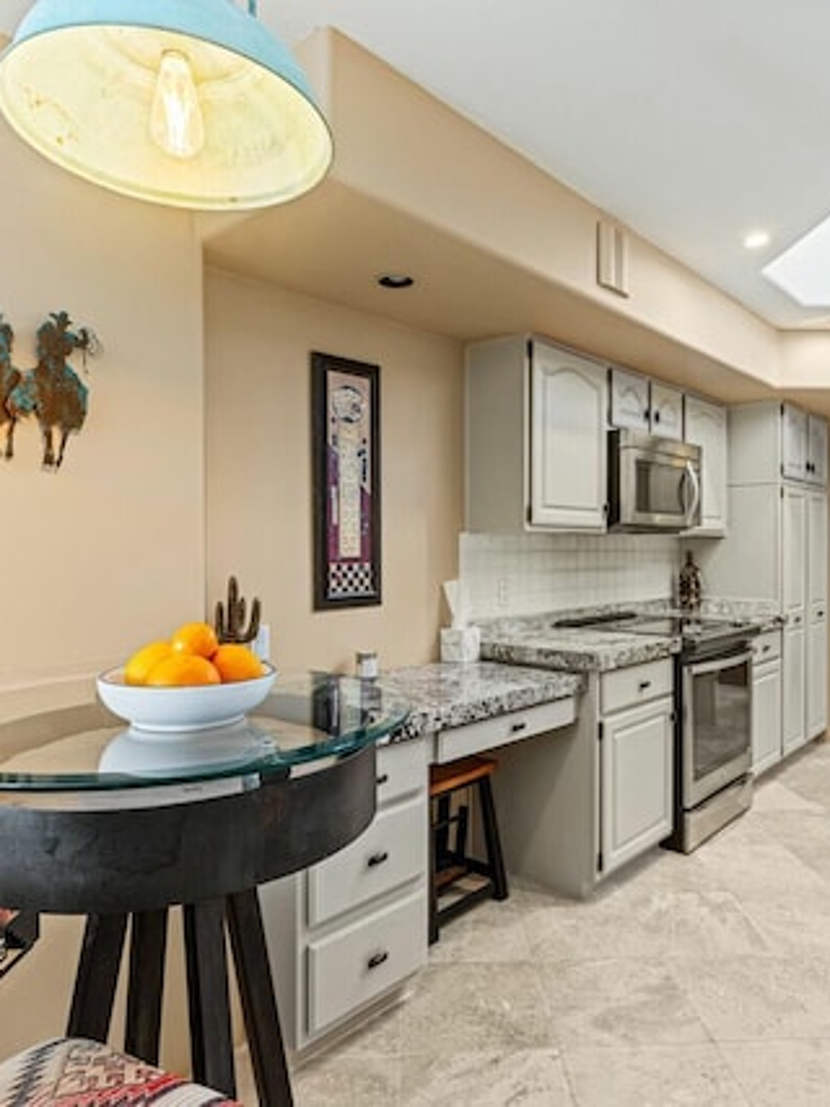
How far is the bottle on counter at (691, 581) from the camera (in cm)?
465.6
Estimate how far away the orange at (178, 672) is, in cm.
121.8
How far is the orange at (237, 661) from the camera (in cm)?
127.9
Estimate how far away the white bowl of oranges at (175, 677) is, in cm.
122.2
